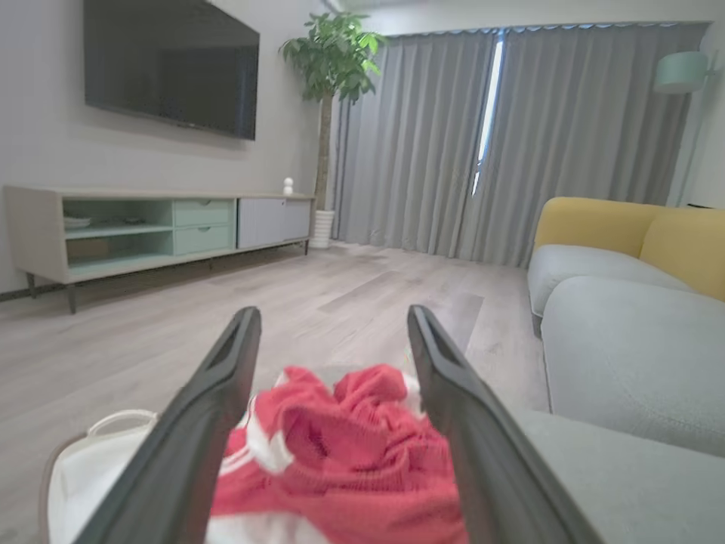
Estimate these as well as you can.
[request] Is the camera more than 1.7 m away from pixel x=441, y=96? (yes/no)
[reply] Yes
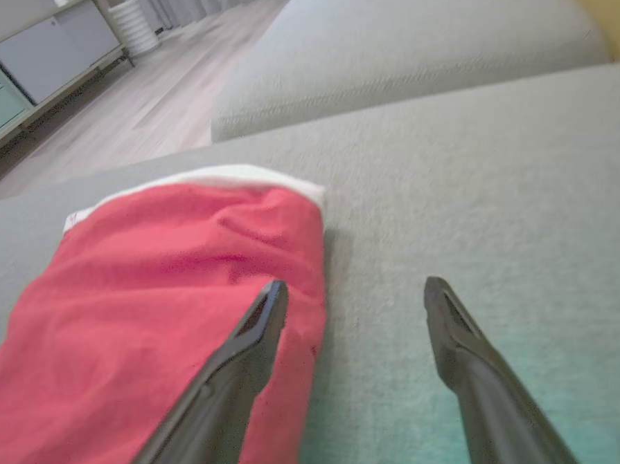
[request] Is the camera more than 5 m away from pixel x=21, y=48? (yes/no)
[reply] No
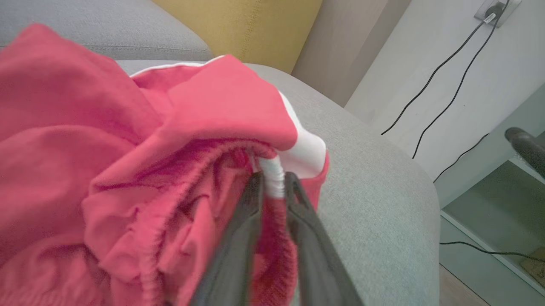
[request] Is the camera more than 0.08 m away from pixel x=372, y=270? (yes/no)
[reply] Yes
